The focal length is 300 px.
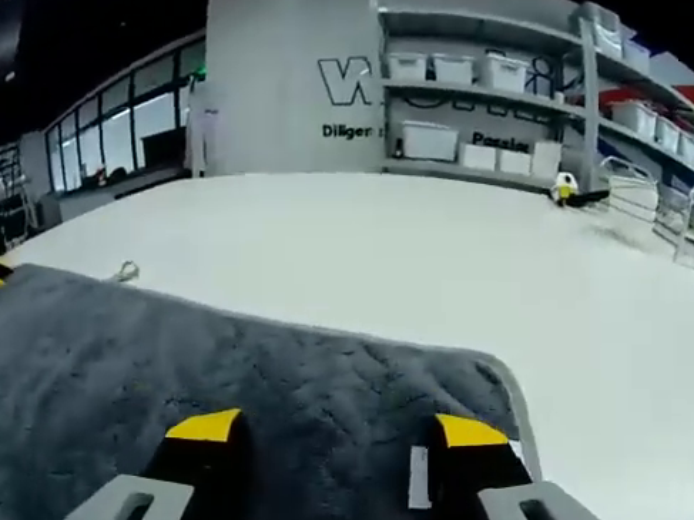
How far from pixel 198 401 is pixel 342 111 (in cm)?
263.7

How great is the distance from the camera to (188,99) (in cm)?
217.1

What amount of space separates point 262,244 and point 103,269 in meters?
0.21

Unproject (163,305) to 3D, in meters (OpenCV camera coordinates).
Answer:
(-0.148, 0.035, 0.208)

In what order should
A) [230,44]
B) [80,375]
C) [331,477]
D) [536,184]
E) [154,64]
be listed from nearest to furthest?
[331,477] → [80,375] → [536,184] → [230,44] → [154,64]

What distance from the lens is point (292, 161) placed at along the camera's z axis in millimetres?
2640

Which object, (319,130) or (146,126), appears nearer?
(319,130)

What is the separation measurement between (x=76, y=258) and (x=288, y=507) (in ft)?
1.57

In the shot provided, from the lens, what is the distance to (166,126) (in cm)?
328.2

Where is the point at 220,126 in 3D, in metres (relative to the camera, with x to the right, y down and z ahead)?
(-1.203, -1.322, 2.532)

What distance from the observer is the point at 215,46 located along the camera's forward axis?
2160 millimetres

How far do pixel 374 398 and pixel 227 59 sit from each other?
10.185 ft

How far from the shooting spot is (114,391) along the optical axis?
12.2 cm

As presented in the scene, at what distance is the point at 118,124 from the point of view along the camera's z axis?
340.5 centimetres

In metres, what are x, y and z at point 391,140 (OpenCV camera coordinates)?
(0.376, -1.004, 2.371)

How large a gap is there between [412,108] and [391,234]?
229.0 cm

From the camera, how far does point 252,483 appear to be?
83mm

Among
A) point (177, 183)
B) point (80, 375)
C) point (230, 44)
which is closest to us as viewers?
point (80, 375)

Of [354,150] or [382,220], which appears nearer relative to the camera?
[382,220]

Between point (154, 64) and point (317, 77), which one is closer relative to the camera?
point (317, 77)

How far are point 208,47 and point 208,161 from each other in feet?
3.97

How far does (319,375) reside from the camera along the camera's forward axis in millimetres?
147

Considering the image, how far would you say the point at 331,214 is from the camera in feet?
1.50
